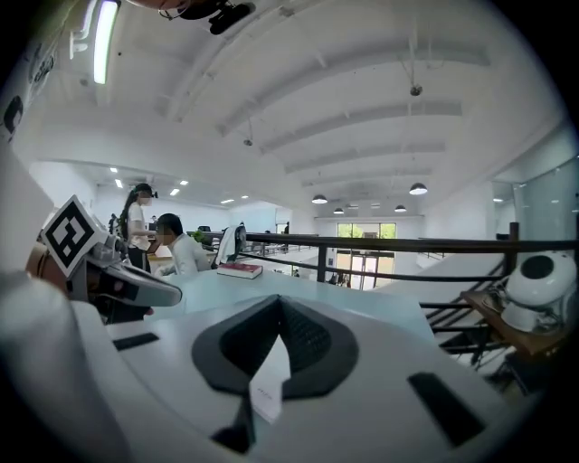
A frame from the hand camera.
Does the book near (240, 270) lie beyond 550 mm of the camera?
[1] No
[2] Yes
[2] Yes
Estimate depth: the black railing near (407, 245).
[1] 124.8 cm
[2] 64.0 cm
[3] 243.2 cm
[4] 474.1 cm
[2] 64.0 cm
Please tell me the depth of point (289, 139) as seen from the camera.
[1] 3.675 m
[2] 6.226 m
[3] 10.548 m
[1] 3.675 m
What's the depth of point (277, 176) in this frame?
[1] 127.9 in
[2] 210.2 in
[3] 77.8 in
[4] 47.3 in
[2] 210.2 in
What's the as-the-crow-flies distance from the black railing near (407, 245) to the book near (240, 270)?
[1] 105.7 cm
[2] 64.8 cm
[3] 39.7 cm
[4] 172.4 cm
[1] 105.7 cm
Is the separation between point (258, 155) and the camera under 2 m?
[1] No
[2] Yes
[1] No
